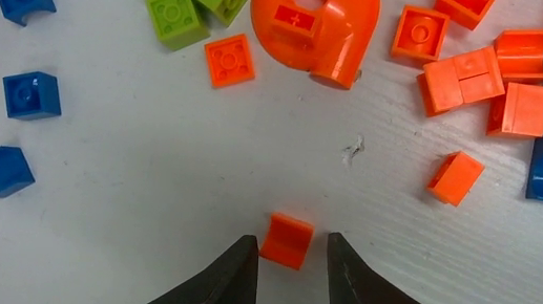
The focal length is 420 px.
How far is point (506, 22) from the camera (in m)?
0.14
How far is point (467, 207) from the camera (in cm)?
14.7
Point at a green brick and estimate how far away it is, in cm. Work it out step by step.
Location: (180, 26)
Opposite edges: (154, 27), (195, 10)
Apparent size = sqrt((195 - 154)**2 + (27 - 10)**2) = 44 px
Actual size ~ 1.6 cm
Distance = focal length * actual size / apparent size = 420 * 1.6 / 44 = 15.3 cm
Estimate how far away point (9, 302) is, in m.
0.17
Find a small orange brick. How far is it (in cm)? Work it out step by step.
Location: (459, 171)
Opposite edges: (440, 199), (470, 156)
Apparent size = sqrt((470 - 440)**2 + (199 - 156)**2) = 52 px
Actual size ~ 1.7 cm
Distance = focal length * actual size / apparent size = 420 * 1.7 / 52 = 13.7 cm
